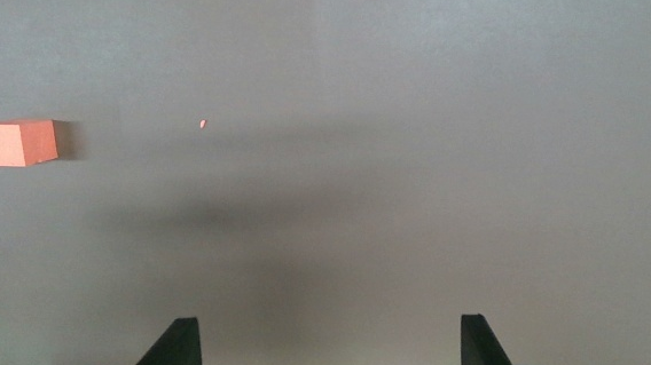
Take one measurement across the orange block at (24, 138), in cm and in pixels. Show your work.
Real size: about 6.6 cm
Edge pixels: (24, 119), (24, 166)
Apparent size = 166 - 119 = 47 px
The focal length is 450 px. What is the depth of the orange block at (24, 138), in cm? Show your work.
Depth = focal length * real size / apparent size = 450 * 6.6 / 47 = 63.2 cm
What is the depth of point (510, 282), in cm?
67.0
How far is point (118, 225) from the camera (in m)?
0.701
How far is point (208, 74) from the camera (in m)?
0.635
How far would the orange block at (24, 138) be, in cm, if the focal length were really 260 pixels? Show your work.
Depth = focal length * real size / apparent size = 260 * 6.6 / 47 = 36.5 cm
